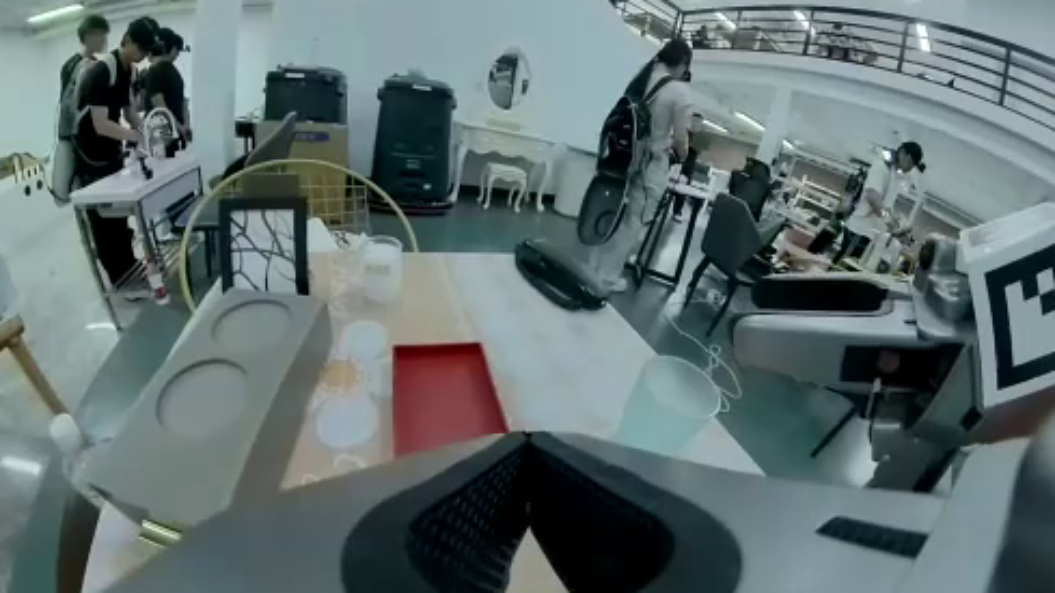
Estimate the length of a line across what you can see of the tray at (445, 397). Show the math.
Physical size ≈ 10.3 cm
Edges: (393, 402), (490, 381)
Size in pixels = √((490 − 393)² + (402 − 381)²) = 99 px
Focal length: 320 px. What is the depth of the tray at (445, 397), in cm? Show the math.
Distance = focal length × physical size / size in pixels = 320 × 10.3 / 99 = 33.3 cm
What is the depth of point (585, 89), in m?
3.186
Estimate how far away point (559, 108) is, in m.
3.173
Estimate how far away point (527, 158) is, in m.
3.060
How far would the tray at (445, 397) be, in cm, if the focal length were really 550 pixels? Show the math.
Distance = focal length × physical size / size in pixels = 550 × 10.3 / 99 = 57.2 cm
